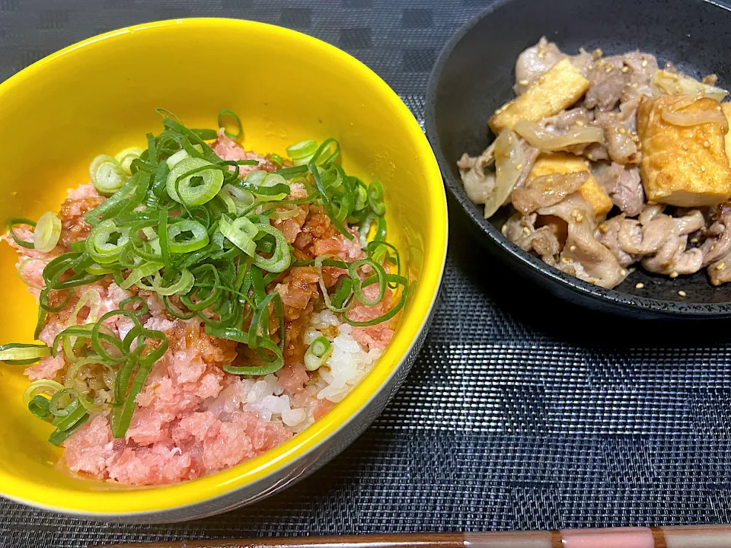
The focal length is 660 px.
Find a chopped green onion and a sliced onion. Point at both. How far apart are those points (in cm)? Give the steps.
Chopped green onion: pixel (194, 181), depth ≈ 19.2 cm
Sliced onion: pixel (555, 140), depth ≈ 24.6 cm
Offset across the image ≈ 12.3 cm
Depth offset = 24.6 - 19.2 = 5.4 cm
Straight-line distance = √(offset across the image² + depth offset²) = √(12.3² + 5.4²) = 13.4 cm
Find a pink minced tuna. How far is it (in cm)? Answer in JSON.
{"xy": [194, 362], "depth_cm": 17.7}
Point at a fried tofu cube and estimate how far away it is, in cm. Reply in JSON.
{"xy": [543, 97], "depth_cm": 25.9}
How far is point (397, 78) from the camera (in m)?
0.29
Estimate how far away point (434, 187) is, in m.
0.18
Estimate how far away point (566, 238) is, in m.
0.24
